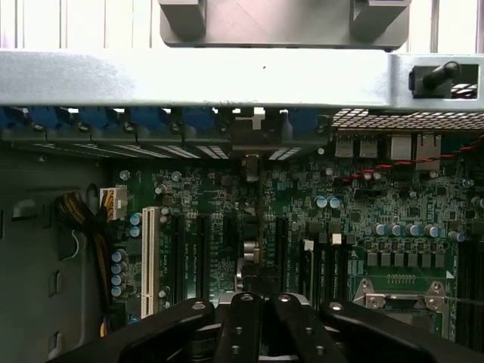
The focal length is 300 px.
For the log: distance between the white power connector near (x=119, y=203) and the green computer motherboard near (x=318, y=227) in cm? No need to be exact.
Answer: roughly 15 cm
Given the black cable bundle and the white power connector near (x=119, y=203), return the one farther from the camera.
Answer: the white power connector
